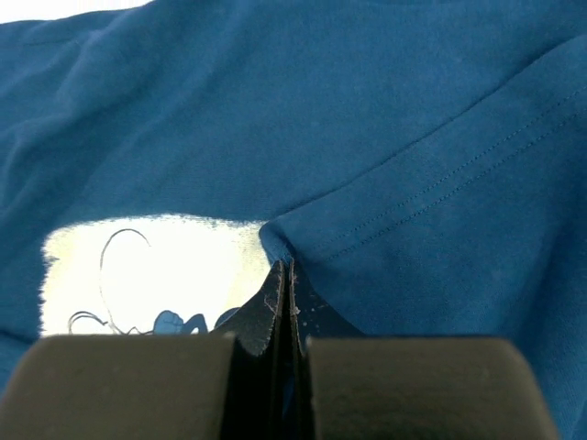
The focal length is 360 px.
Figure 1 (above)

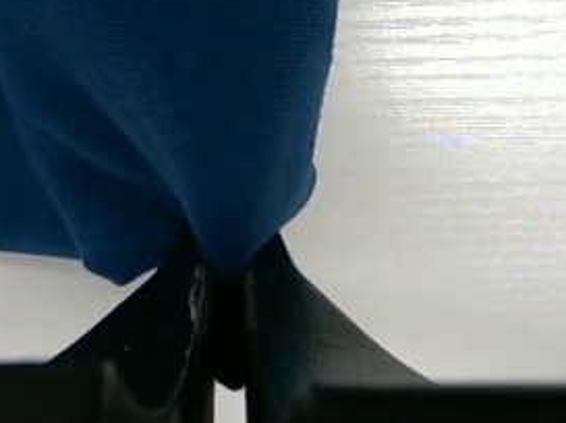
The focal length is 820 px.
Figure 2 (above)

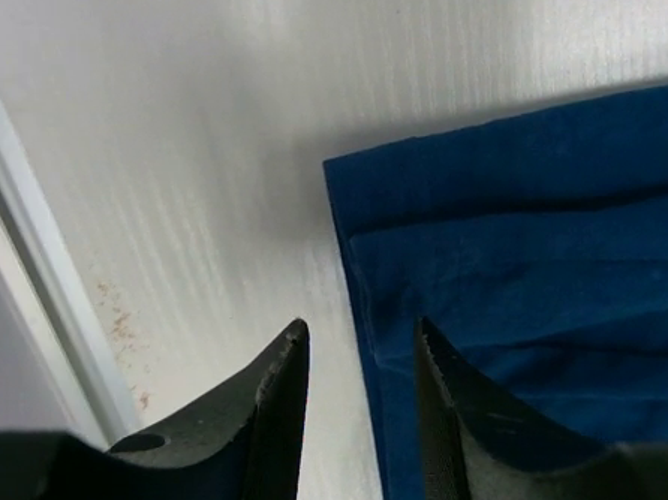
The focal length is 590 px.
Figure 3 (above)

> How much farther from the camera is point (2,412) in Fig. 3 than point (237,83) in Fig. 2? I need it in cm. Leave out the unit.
11.7
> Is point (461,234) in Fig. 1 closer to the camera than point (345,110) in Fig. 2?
Yep.
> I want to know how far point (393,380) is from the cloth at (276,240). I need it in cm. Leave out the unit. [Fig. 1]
12.5
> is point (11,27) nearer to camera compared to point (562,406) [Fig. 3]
Yep.
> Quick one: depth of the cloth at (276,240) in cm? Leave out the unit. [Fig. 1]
15.5
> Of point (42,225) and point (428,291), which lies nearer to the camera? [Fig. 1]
point (428,291)
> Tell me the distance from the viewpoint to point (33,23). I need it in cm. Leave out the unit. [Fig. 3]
15.2
